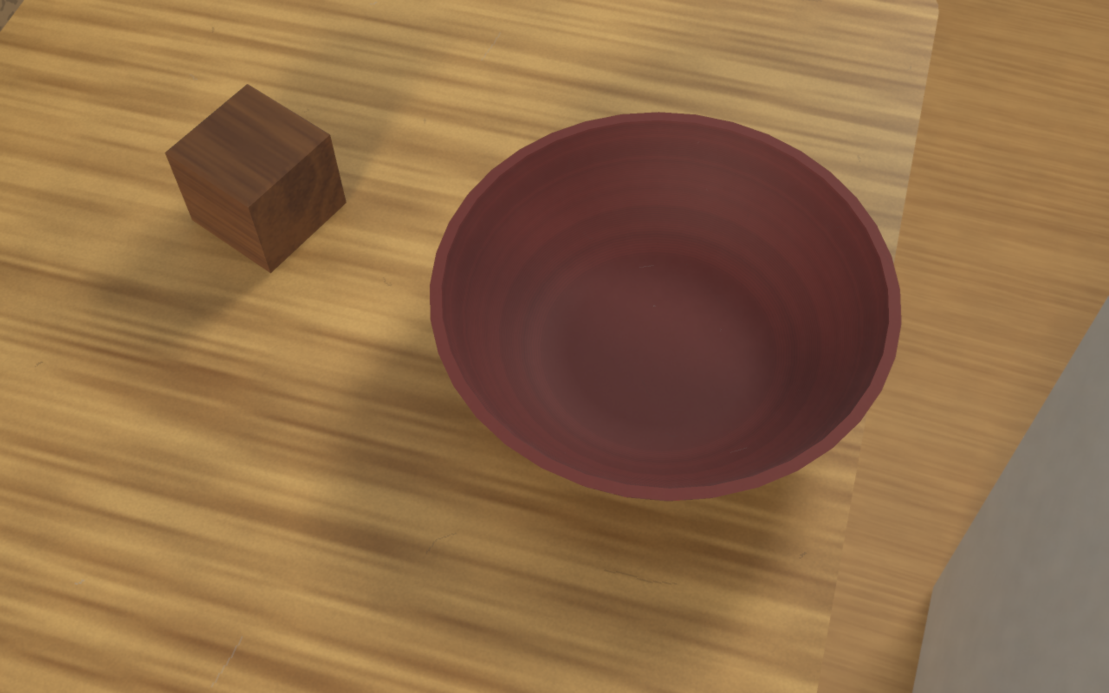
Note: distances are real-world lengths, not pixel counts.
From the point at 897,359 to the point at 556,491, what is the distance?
100.1 centimetres

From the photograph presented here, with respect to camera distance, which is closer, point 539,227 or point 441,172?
point 539,227

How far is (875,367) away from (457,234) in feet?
0.361

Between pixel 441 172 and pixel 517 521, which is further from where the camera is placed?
pixel 441 172

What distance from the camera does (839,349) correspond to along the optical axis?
33.3 cm

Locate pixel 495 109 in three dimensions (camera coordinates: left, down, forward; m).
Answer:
(0.018, -0.073, 0.401)

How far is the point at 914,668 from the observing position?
110.9 centimetres

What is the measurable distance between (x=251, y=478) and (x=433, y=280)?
0.070m

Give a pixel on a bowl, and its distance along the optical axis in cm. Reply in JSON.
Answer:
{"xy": [665, 306], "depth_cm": 35.6}

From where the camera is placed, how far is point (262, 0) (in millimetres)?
429

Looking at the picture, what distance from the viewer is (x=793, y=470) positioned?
297 mm

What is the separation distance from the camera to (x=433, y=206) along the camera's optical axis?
381 mm

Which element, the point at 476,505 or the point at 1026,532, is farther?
the point at 1026,532

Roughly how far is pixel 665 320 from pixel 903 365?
0.968 meters

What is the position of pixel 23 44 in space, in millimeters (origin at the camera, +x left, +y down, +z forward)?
(171, -97, 419)

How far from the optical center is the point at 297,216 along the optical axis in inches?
14.33

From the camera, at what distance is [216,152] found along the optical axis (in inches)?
13.85

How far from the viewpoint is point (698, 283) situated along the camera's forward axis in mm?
360
